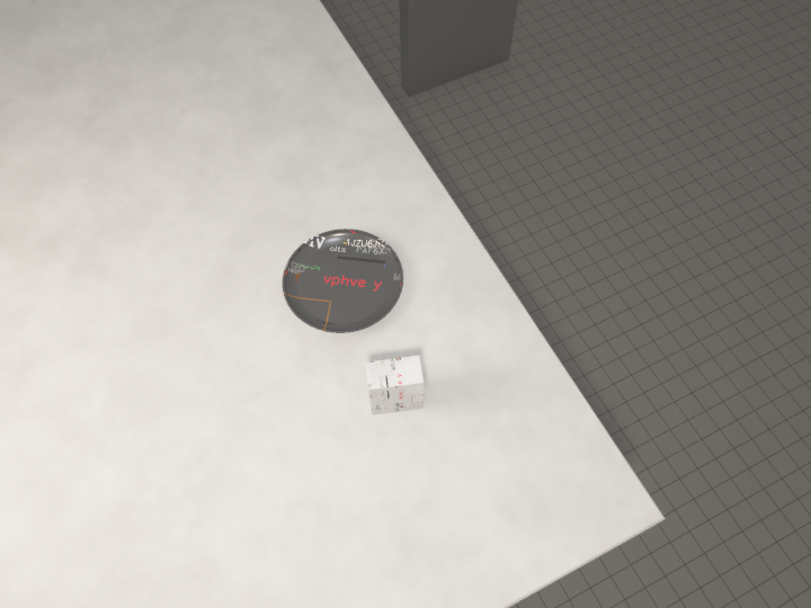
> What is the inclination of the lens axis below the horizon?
61 degrees
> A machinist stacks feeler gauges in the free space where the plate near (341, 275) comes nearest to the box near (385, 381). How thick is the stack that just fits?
6.8 cm
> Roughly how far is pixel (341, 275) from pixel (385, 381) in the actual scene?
19.2 cm
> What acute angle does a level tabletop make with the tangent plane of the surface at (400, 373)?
0 degrees
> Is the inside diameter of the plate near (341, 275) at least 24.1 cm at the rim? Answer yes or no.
no
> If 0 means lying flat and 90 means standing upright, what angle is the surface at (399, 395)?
90 degrees
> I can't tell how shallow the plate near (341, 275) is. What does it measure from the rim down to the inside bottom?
0.9 cm
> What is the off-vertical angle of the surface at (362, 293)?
90 degrees
